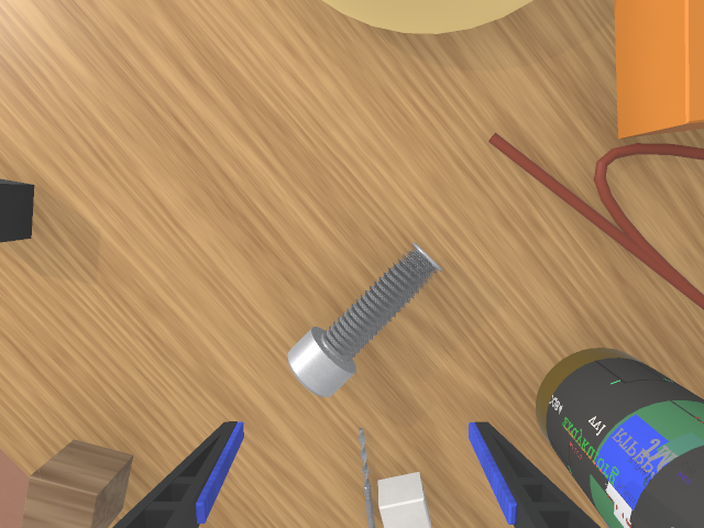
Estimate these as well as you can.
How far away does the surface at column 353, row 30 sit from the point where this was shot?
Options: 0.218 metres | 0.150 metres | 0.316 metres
0.218 metres
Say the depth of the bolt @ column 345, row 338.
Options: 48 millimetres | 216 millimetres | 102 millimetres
216 millimetres
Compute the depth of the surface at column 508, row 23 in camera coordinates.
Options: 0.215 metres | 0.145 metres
0.215 metres
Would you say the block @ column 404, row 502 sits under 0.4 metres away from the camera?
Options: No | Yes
Yes
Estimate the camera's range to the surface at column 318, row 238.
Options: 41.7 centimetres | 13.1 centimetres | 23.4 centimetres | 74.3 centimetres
23.4 centimetres
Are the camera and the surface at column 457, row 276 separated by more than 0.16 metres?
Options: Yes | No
Yes
